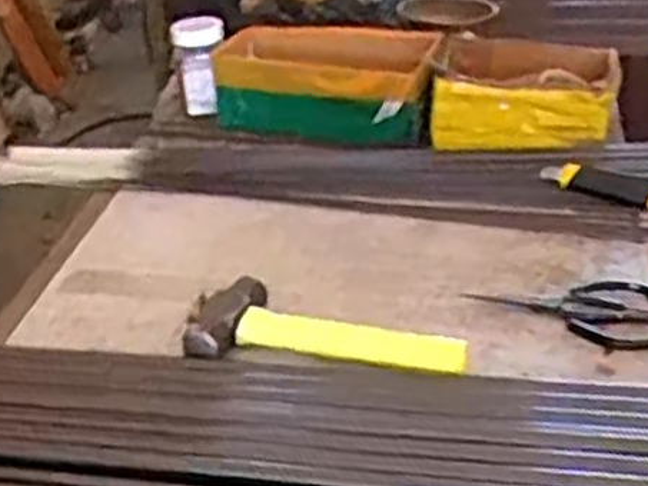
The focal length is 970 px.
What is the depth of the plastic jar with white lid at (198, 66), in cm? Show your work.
Edge pixels: (196, 16), (196, 117)
Real size parallel to the image plane ≈ 13.3 cm
Size in the image = 117 − 16 = 101 px
Depth = focal length × real size / size in the image = 970 × 13.3 / 101 = 127.7 cm
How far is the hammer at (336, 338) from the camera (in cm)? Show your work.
Edge pixels: (185, 324), (466, 342)
Real size parallel to the image plane ≈ 24.4 cm
Size in the image = √((466 − 185)² + (342 − 324)²) = 282 px
Depth = focal length × real size / size in the image = 970 × 24.4 / 282 = 83.9 cm
